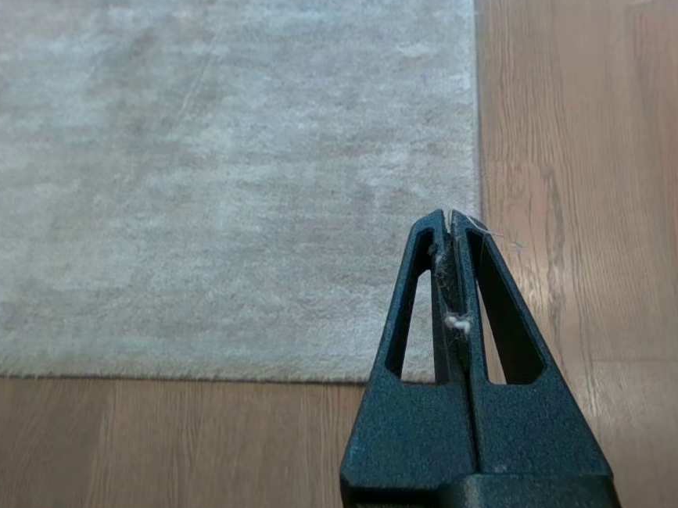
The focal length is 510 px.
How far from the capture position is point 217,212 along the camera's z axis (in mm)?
784

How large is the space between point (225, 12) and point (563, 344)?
78.6cm

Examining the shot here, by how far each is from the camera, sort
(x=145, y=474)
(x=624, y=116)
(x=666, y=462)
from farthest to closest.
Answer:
(x=624, y=116), (x=145, y=474), (x=666, y=462)

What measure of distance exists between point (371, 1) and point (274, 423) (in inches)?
28.17

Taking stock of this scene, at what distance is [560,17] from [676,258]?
0.46 m

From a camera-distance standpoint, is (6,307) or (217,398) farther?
(6,307)

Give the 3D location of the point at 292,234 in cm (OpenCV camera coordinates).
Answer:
(-6.5, -2.8, 75.1)

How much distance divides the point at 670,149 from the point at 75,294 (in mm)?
912

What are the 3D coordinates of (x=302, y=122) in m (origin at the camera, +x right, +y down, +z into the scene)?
(-0.056, -0.210, 0.820)

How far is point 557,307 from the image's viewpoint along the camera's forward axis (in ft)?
2.19

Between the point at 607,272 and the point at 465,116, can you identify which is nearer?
the point at 607,272

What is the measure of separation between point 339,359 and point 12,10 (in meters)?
0.86

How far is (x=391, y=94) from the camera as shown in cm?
81.7

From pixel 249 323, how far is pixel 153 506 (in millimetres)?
238

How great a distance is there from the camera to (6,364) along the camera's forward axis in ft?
2.46

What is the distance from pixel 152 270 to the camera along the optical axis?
0.77m

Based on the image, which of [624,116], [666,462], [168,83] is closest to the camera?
[666,462]

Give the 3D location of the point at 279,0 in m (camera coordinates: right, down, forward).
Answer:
(-0.102, -0.449, 0.914)

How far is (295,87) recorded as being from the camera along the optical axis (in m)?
0.85

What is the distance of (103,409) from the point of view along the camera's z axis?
711 millimetres

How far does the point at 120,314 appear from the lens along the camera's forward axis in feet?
2.46

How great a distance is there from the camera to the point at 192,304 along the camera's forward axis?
2.415ft
